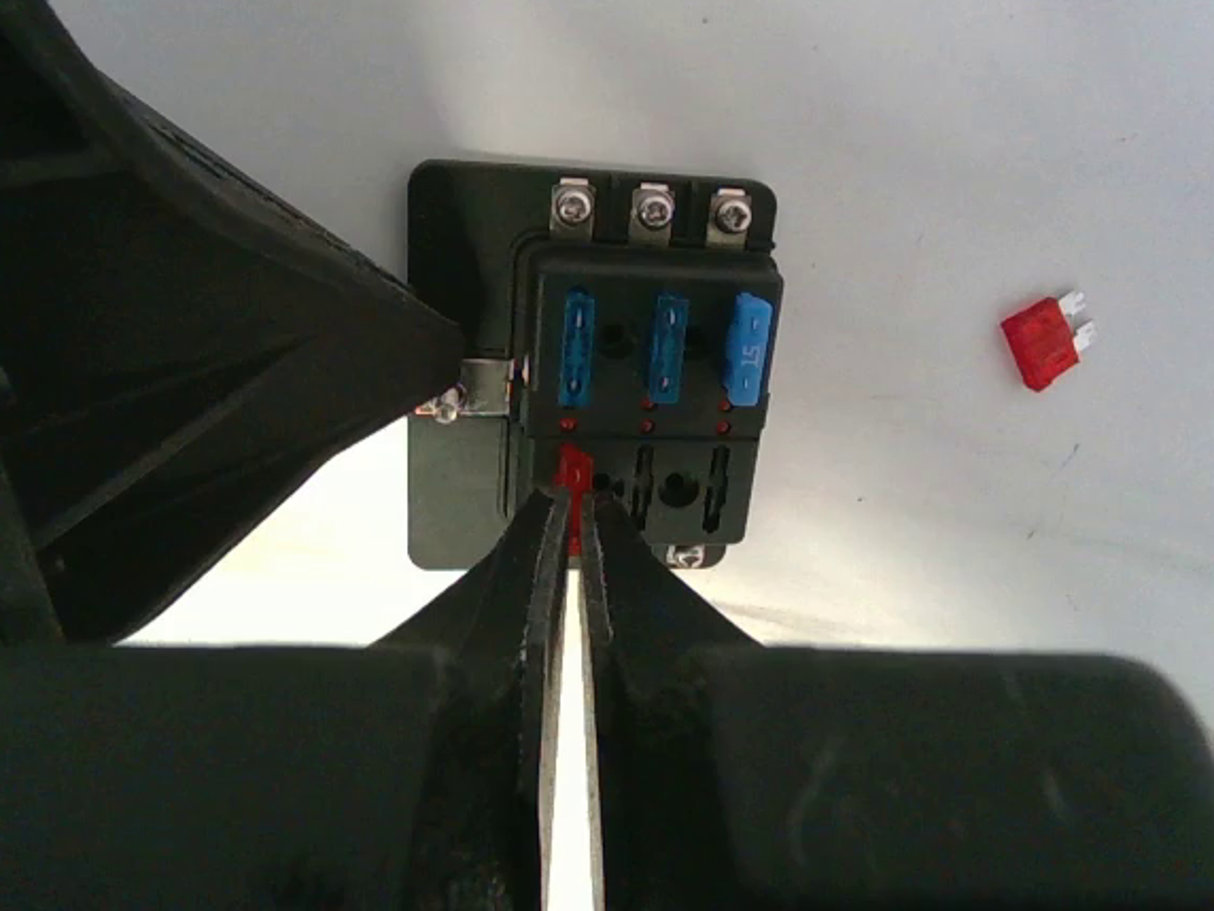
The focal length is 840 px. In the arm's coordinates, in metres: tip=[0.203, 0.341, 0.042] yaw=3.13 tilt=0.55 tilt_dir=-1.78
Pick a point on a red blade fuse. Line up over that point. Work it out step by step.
Red blade fuse: at (1045, 342)
Going straight down, the gripper lands at: (544, 442)
Error right in the image ≈ 0.111 m
Error up in the image ≈ 0.019 m
Image right, in the arm's axes = (cos(yaw), sin(yaw)) = (cos(3.13), sin(3.13)) = (-1.000, 0.012)
Image up, in the arm's axes = (-sin(yaw), cos(yaw)) = (-0.012, -1.000)
Move = error right · image right + error up · image up = 0.111 · (-1.000, 0.012) + 0.019 · (-0.012, -1.000) = (-0.111, -0.018) m
Target = tip + move = (0.203, 0.341) + (-0.111, -0.018) = (0.092, 0.323) m
Length of the move = √((-0.111)² + (-0.018)²) = 0.112 m
Lined up before the move (within 0.02 m)? 0.112 ≥ 0.02, so no
